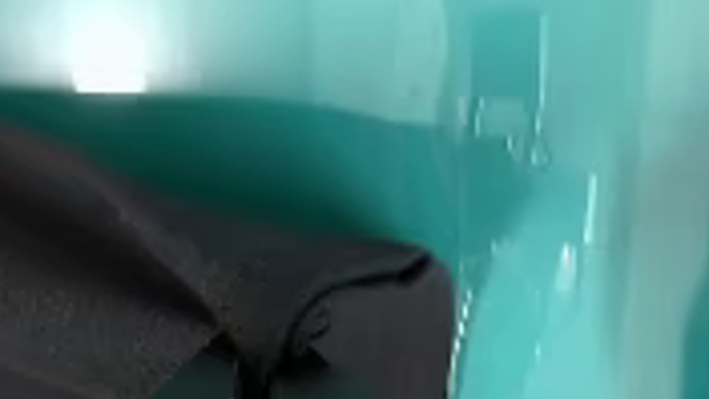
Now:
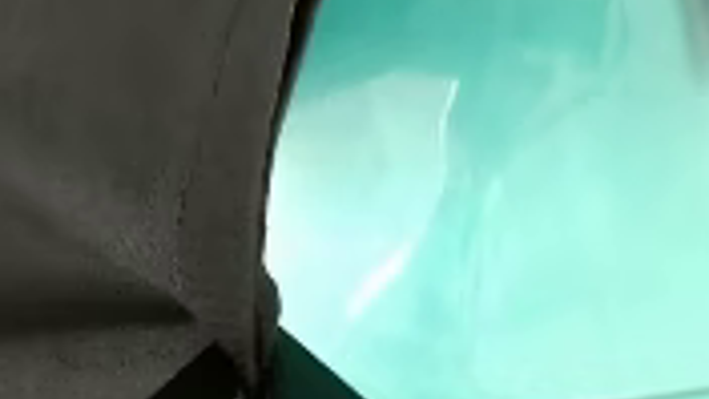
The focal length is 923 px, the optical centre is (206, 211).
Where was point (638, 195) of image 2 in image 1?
out of view
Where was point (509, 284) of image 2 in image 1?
out of view
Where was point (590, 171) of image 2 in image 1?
out of view
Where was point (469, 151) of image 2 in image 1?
out of view
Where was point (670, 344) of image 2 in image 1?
out of view
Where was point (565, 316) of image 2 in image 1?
out of view
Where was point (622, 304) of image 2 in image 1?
out of view
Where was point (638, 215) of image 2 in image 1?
out of view
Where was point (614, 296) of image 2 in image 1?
out of view
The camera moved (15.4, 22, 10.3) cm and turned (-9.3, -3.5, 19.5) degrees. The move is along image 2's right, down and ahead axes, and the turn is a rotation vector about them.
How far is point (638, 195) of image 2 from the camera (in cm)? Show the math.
Match in image 1: out of view, so can't triangulate
Depth: about 29.8 cm
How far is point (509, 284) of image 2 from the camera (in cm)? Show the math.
Match in image 1: out of view, so can't triangulate
Depth: about 31.9 cm
